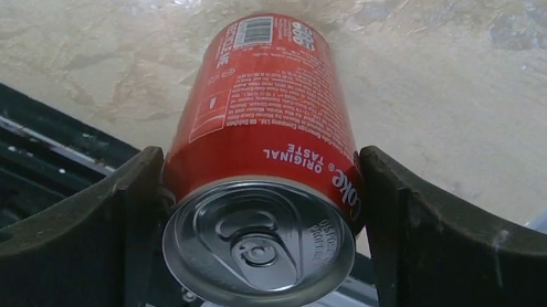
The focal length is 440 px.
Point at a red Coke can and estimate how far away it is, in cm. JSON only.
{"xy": [269, 124], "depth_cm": 12.5}
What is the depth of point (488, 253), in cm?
6.2
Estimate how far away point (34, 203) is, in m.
0.28
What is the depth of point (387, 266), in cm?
11.3
